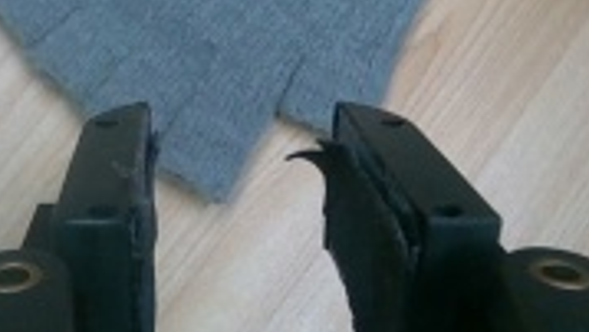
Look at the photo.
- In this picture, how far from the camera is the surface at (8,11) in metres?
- Roughly 0.193 metres.
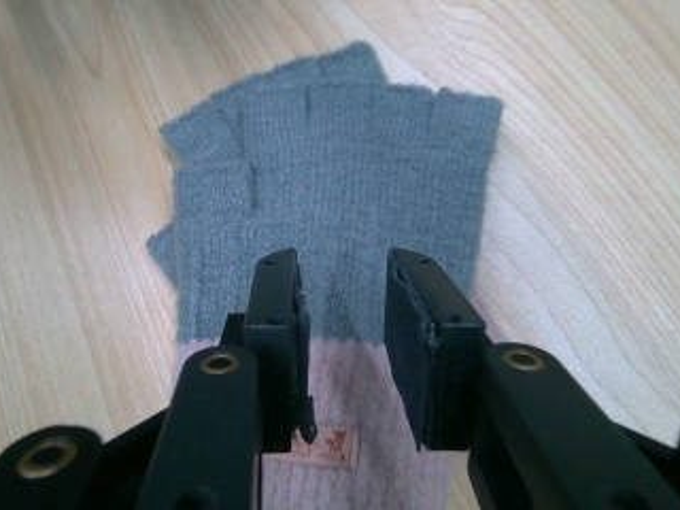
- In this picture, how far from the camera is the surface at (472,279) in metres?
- Roughly 0.170 metres.
